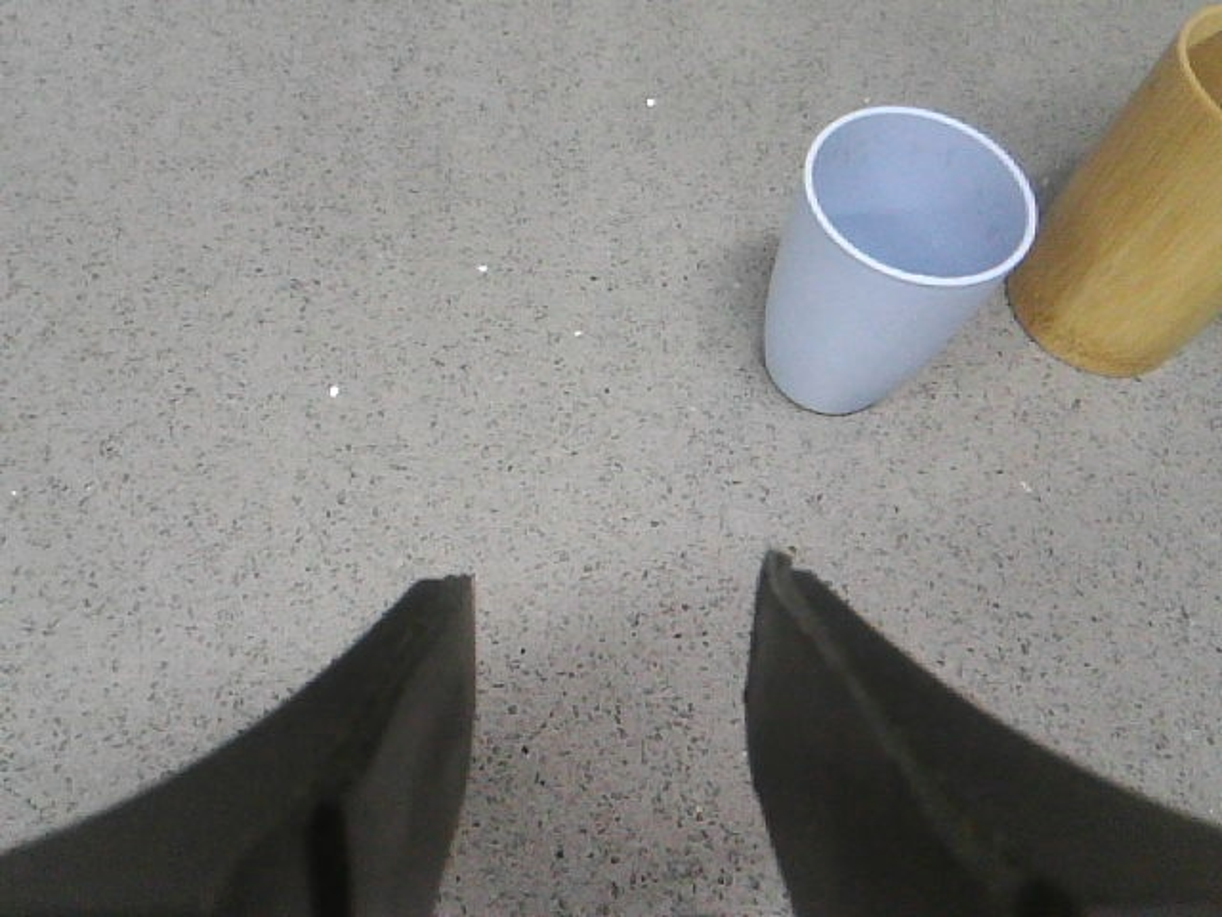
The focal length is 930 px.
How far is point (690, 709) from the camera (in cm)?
32.3
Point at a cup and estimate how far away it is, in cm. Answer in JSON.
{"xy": [909, 224], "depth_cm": 36.4}
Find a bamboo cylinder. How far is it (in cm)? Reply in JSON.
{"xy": [1117, 281], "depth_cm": 37.7}
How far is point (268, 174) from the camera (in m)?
0.424
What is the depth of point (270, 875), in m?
0.063
